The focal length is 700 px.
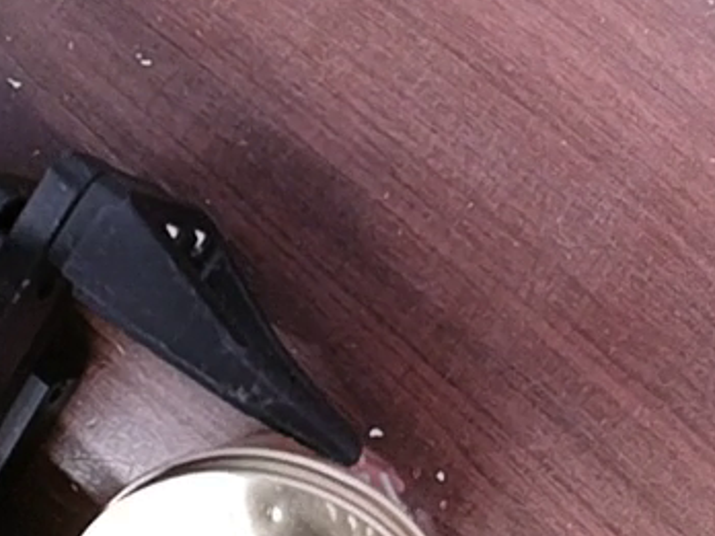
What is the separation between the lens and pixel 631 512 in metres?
0.18

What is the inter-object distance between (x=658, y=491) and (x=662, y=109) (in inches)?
4.33

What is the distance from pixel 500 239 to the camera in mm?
190

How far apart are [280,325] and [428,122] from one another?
7.1cm

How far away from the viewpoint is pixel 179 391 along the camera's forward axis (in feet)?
0.63

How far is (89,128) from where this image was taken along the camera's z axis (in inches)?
7.97

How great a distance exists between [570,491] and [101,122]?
6.94 inches

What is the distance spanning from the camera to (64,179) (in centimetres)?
12.8

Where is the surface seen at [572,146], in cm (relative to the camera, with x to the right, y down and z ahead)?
(6.1, -3.4, 19.1)

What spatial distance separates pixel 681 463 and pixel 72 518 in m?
0.18

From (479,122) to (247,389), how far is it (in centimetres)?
10.3

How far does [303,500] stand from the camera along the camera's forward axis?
0.11m

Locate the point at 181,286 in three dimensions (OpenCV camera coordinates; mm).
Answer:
(-34, 4, 132)

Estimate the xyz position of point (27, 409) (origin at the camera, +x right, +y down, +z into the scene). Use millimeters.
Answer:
(-90, 39, 174)

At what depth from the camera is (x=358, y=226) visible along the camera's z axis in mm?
193

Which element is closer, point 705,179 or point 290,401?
point 290,401

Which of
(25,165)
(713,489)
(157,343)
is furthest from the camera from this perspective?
(25,165)

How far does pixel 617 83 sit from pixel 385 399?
0.11 metres

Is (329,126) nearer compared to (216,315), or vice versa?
(216,315)

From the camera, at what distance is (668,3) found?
0.19 m

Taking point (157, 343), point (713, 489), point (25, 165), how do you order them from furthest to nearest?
point (25, 165) > point (713, 489) > point (157, 343)

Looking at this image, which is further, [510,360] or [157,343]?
[510,360]

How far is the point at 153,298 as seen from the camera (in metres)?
0.13
